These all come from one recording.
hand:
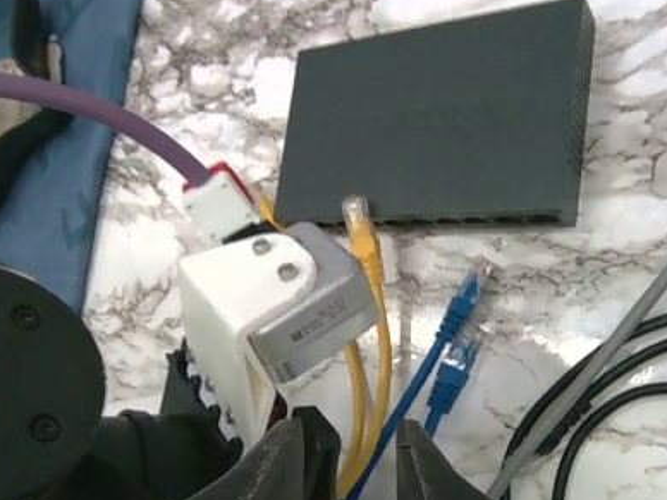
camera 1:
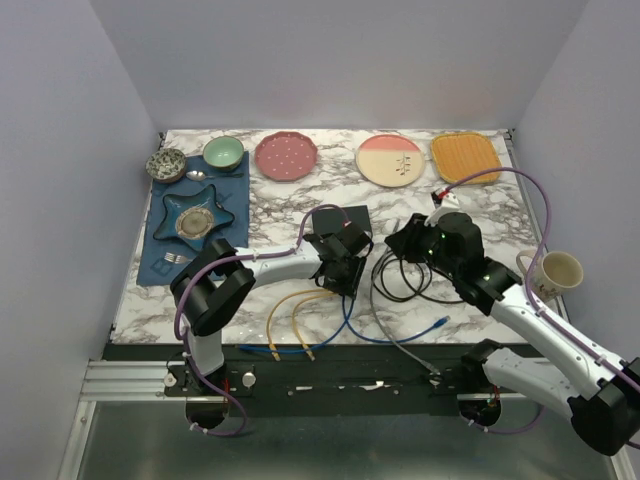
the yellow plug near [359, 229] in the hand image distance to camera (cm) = 32.9
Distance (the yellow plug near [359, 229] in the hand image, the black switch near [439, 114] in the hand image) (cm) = 6.7
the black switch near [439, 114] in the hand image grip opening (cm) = 10.2
